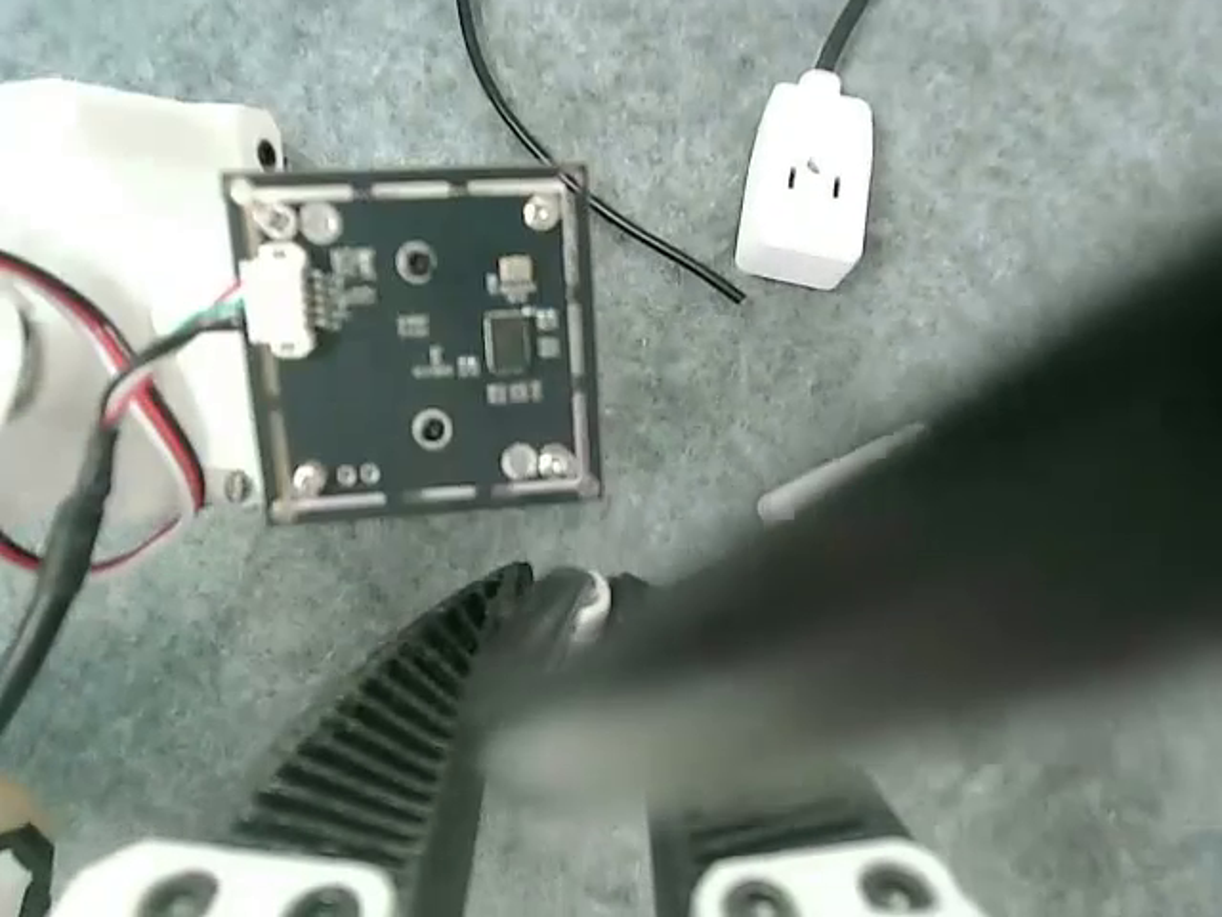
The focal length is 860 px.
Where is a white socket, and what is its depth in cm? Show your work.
Pixel: (812, 176)
Edge pixels: (793, 283), (829, 68)
Apparent span = sqrt((829 - 793)^2 + (283 - 68)^2) = 218 px
Actual span: about 6.2 cm
Distance = focal length * actual span / apparent span = 860 * 6.2 / 218 = 24.5 cm
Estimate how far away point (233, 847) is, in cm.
7.7
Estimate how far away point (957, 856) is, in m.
0.234
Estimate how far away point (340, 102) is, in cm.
25.1
